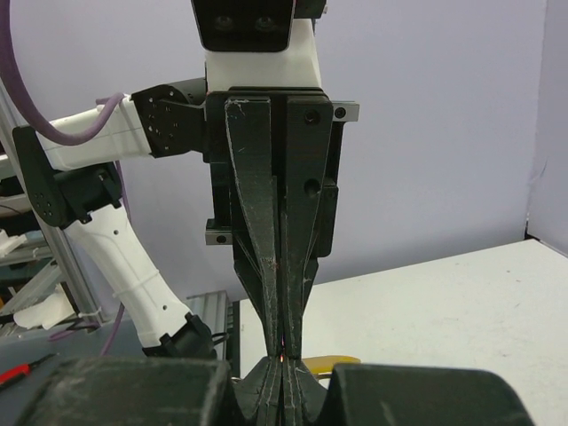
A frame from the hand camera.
Distance from camera to pixel (445, 162): does it exceed 31 cm? Answer: Yes.
Which is farther from the spot the photo was taken from, pixel (183, 201) or pixel (173, 145)? Answer: pixel (183, 201)
Which is nearer in depth, pixel (472, 202) or pixel (110, 51)? Answer: pixel (110, 51)
Is pixel (432, 285) at less than 40 cm from the camera? Answer: No.
